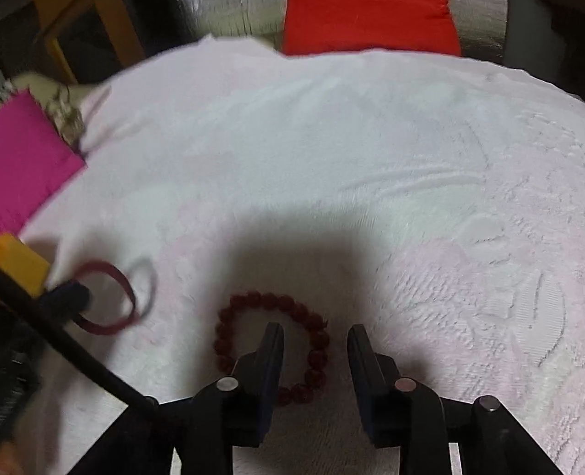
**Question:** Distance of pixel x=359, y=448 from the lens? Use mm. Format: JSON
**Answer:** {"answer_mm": 96}

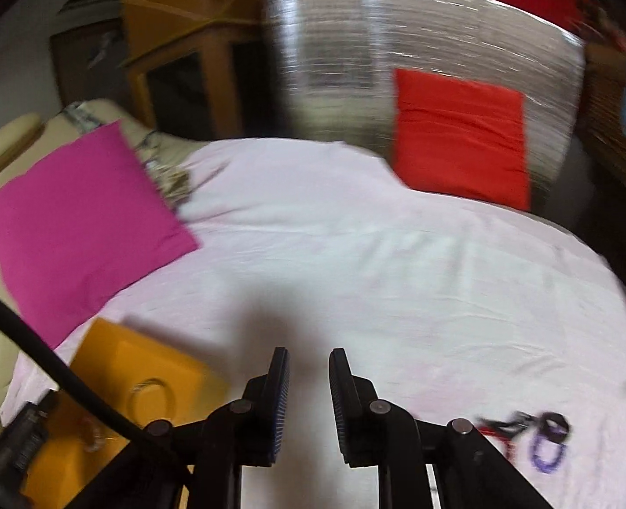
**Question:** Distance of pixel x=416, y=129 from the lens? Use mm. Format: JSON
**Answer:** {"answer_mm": 631}

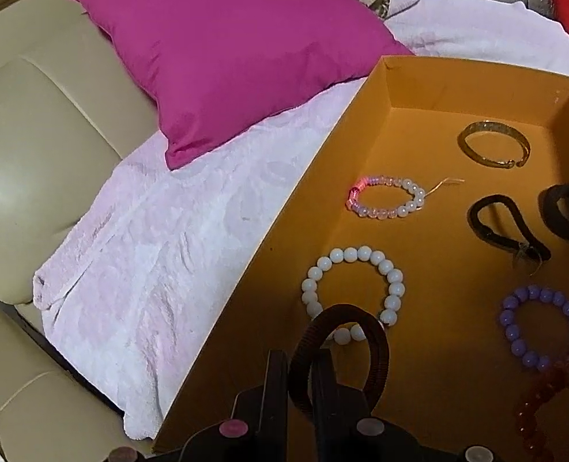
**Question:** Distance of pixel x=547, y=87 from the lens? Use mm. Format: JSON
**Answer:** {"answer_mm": 237}

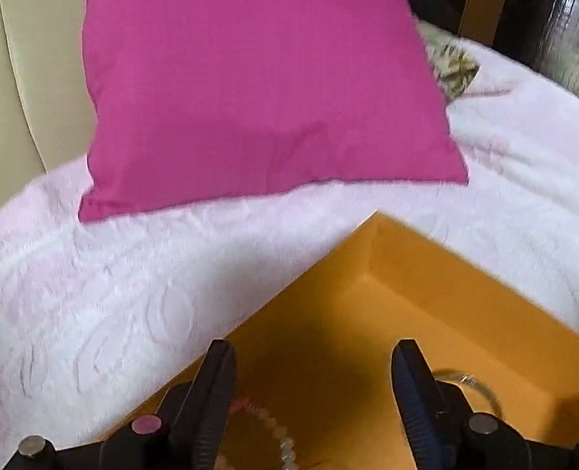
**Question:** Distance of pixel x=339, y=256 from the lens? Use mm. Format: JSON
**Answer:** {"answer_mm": 223}

